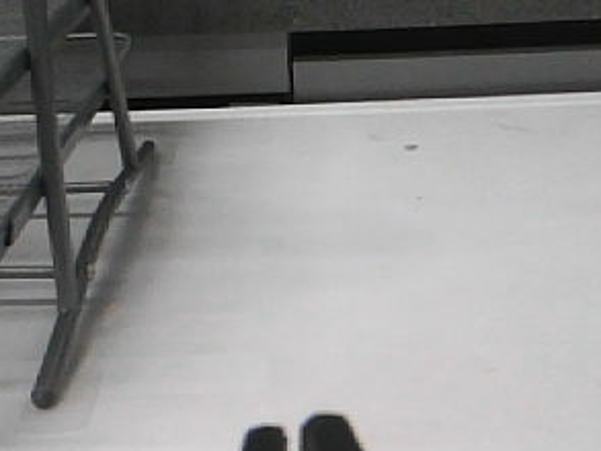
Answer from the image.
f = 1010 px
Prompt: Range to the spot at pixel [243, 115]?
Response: ~74.3cm.

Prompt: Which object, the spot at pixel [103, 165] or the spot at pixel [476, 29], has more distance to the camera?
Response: The spot at pixel [476, 29].

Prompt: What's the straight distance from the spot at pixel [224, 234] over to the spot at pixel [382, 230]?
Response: ~9.1cm.

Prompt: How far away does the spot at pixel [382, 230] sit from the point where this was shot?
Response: ~58.0cm.

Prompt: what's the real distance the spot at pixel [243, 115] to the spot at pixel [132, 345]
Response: ~29.5cm.

